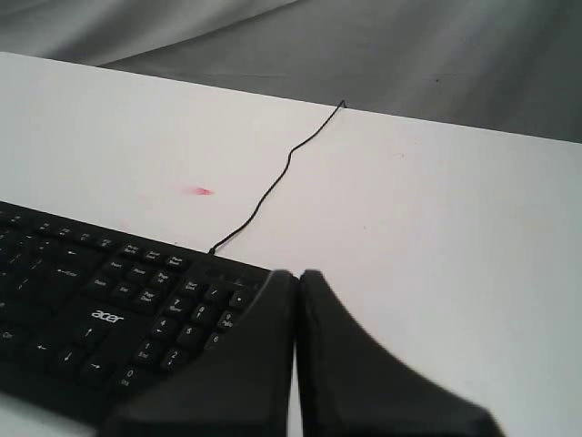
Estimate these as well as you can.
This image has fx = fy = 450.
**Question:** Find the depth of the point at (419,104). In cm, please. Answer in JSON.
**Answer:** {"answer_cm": 120.6}

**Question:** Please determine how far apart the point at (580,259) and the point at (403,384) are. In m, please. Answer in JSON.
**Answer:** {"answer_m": 0.421}

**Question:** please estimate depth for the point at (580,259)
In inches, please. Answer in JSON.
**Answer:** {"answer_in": 16.0}

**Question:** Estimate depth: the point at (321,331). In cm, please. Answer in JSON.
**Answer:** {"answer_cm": 8.3}

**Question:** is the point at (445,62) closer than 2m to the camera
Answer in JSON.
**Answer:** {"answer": true}

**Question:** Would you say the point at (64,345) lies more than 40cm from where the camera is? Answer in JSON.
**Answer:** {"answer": false}

